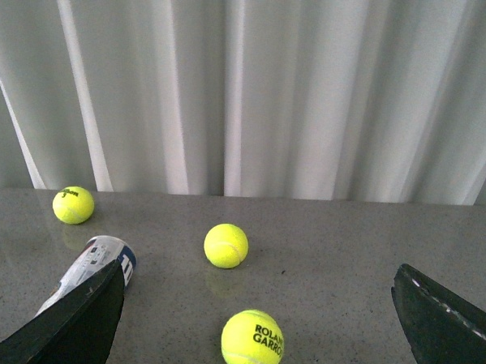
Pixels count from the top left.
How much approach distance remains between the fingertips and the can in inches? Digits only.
10.2
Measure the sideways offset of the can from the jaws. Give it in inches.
left by 6.8
